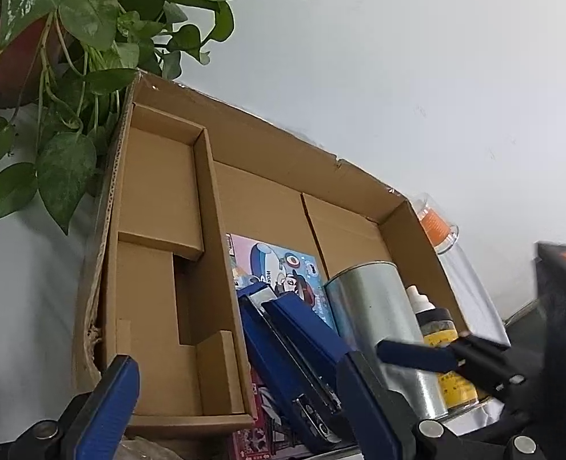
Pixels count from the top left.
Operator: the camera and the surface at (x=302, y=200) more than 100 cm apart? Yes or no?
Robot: no
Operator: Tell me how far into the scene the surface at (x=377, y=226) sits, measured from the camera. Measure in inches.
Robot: Estimated at 24.5 in.
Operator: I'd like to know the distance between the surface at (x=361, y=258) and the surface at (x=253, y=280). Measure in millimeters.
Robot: Around 229 mm.
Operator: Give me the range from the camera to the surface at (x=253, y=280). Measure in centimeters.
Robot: 32.7 cm.
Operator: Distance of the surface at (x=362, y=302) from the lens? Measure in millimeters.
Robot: Its depth is about 358 mm.
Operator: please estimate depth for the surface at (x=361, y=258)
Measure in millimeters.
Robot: That's 507 mm.
